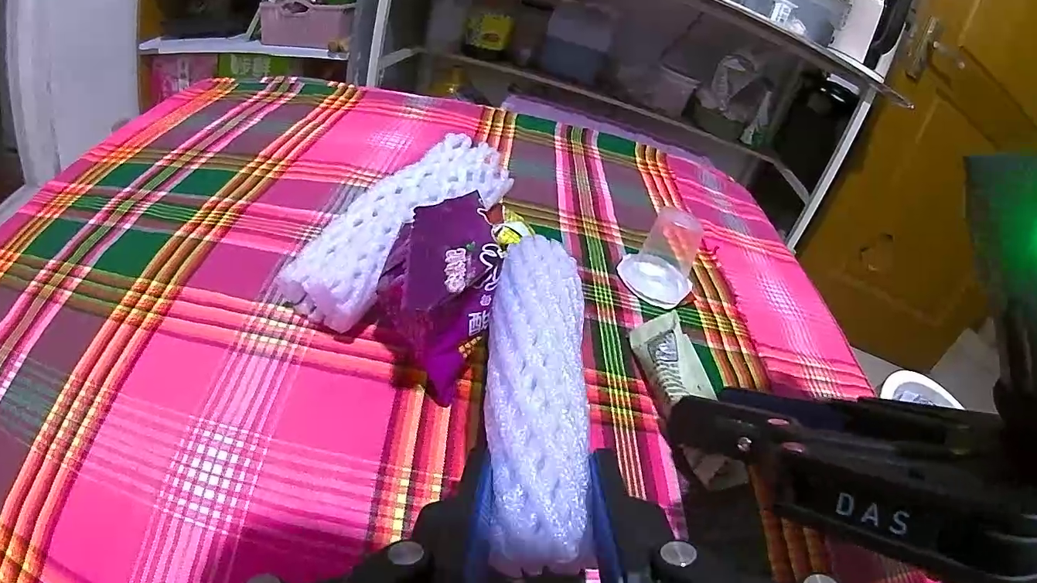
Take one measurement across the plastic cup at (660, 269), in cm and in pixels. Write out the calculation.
Real size ~ 5.1 cm
Endpoints: (640, 296), (698, 221)
Apparent size = sqrt((698 - 640)**2 + (296 - 221)**2) = 95 px
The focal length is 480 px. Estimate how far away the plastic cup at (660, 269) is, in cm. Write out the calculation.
Depth = focal length * real size / apparent size = 480 * 5.1 / 95 = 25.8 cm
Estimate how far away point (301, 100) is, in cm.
34.0
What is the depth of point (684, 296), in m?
0.251
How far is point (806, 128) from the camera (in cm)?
104.8
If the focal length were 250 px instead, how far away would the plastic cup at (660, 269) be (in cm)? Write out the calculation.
Depth = focal length * real size / apparent size = 250 * 5.1 / 95 = 13.4 cm
